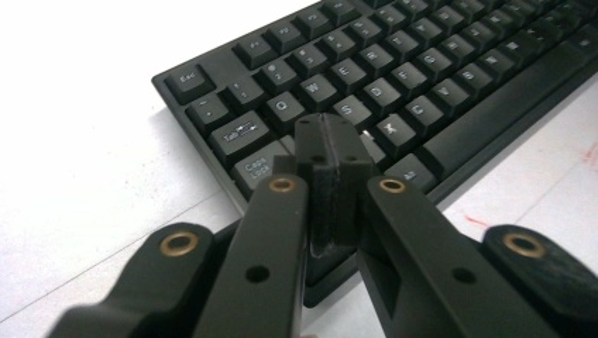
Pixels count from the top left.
Depth comparison of the surface at (131, 216) and the surface at (287, 21): the farther is the surface at (287, 21).
The z-distance from the camera to the surface at (33, 204) is 13.3 centimeters.
From the viewpoint, the surface at (99, 85) is farther than the surface at (577, 252) by approximately 3.5 centimeters.
The surface at (495, 168) sits 15.1 centimeters from the camera.
In this image, the depth of the surface at (247, 73) is roughly 15.1 centimeters.
The distance of the surface at (131, 216) from the surface at (287, 21) is about 12.6 centimeters.
